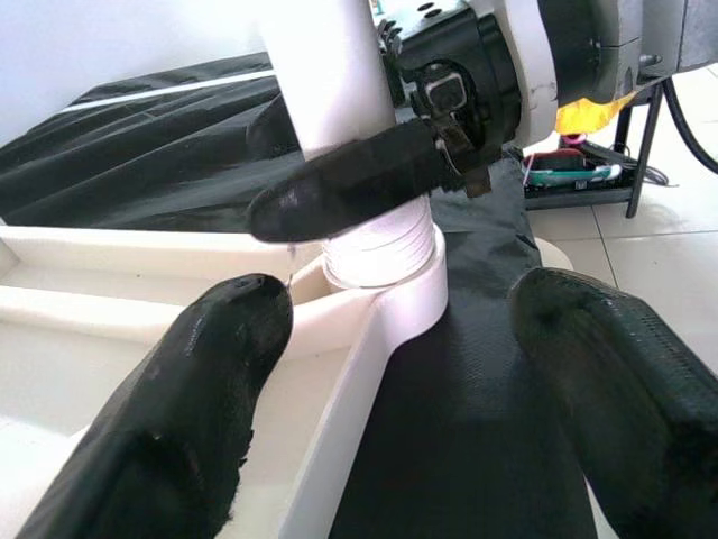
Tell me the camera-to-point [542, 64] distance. Roughly 5.5 inches.
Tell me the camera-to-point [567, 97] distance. Roughly 6.1 inches.
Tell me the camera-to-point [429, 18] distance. Roughly 5.7 inches.
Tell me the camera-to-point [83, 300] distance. Roughly 10.1 inches.
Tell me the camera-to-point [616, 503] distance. Roughly 2.7 inches.
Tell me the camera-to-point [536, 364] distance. Roughly 3.5 inches.
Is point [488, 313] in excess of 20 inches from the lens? No.
